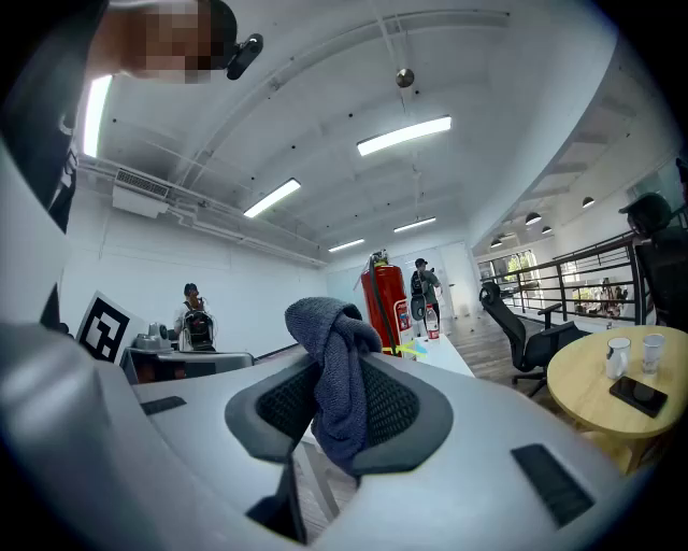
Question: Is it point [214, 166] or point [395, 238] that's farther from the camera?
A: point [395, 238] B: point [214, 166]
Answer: A: point [395, 238]

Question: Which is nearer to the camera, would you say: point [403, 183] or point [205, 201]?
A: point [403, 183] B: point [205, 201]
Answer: B: point [205, 201]

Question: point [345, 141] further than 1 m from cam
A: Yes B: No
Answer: A: Yes

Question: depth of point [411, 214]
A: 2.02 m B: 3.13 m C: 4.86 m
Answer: C: 4.86 m

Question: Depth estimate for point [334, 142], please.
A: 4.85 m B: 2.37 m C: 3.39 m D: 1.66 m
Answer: B: 2.37 m

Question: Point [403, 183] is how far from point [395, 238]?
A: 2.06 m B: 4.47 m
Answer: A: 2.06 m

